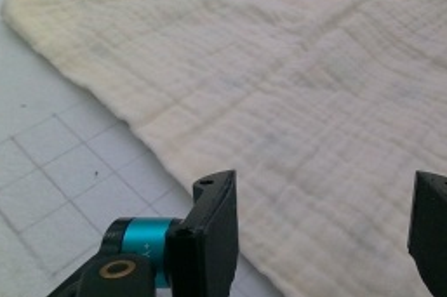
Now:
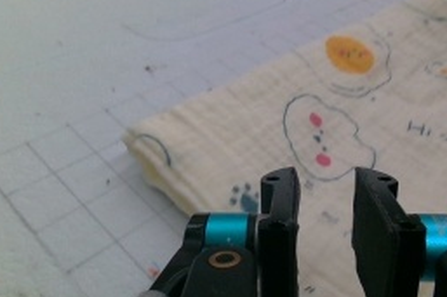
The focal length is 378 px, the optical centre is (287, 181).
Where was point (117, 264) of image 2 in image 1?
hidden
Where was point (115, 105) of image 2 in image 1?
[109, 88]
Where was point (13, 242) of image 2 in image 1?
out of view
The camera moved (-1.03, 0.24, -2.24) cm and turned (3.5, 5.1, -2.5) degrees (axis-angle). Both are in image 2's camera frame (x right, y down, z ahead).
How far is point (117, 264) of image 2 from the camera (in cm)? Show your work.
In image 1: hidden, so can't triangulate
Estimated depth: about 14.2 cm
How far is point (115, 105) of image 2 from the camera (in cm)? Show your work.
In image 1: (109, 88)
Lens distortion: small
With the camera's turn undone = (109, 88) rotated by (-3.5, -5.1, 2.5) degrees = (73, 100)
Shift in x = 73 - 115 = -42 px
Pixels from centre = 73 - 287 = -214 px
Depth = (focal length * move right - pixels from centre * move ahead) / shift = (378 * (-1.03) - (-214) * (-2.24)) / (-42) = (-389.34 - 479.36) / (-42) = -868.7 / (-42) = 20.7 cm
